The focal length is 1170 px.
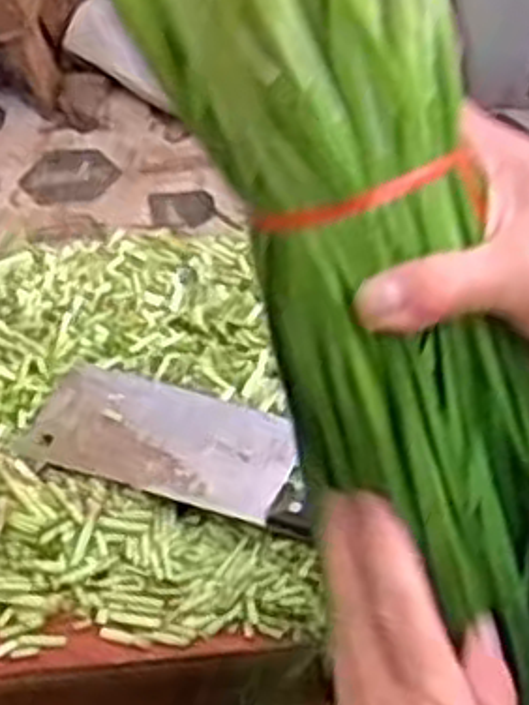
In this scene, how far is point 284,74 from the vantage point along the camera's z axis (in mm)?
343

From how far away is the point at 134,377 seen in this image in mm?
836

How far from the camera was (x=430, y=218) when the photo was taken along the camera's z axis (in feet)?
1.301

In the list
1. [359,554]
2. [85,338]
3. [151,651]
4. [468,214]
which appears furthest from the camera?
[85,338]

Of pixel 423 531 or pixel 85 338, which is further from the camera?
pixel 85 338

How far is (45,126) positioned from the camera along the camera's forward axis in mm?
1766

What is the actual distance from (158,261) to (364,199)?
54.9 centimetres

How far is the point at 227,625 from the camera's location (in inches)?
28.56

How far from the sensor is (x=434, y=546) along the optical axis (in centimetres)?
43.9

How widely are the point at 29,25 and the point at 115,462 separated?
1037 mm

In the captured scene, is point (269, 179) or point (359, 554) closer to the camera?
point (269, 179)

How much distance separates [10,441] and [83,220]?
0.806 meters

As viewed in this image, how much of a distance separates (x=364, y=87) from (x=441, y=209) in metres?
0.054

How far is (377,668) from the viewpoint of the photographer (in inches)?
16.64

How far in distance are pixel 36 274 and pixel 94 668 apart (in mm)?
340

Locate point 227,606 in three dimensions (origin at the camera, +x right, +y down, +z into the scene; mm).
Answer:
(-22, 158, 728)

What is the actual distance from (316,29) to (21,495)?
1.655 ft

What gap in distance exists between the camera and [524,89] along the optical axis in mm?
1660

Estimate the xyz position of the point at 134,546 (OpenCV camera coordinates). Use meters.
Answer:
(-0.084, 0.126, 0.767)

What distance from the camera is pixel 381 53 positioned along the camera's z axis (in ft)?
1.190

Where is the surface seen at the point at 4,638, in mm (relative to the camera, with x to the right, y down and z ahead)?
(-160, 177, 738)

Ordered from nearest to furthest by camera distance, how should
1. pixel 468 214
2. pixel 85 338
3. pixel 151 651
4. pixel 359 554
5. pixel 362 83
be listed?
pixel 362 83 → pixel 468 214 → pixel 359 554 → pixel 151 651 → pixel 85 338

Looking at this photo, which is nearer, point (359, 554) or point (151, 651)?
point (359, 554)
